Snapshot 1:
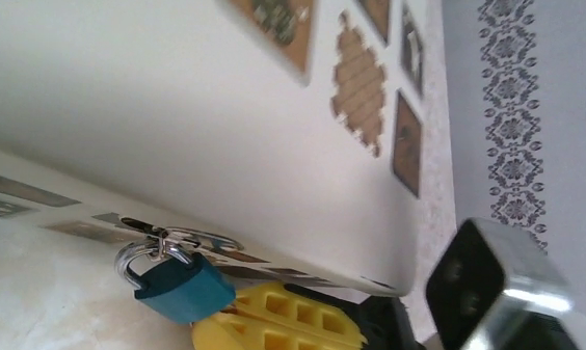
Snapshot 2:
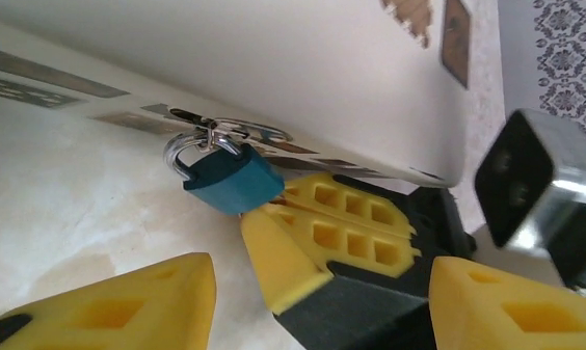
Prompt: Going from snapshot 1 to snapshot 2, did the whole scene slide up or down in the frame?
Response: Up

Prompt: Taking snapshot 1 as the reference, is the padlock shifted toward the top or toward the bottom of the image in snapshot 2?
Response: Toward the top

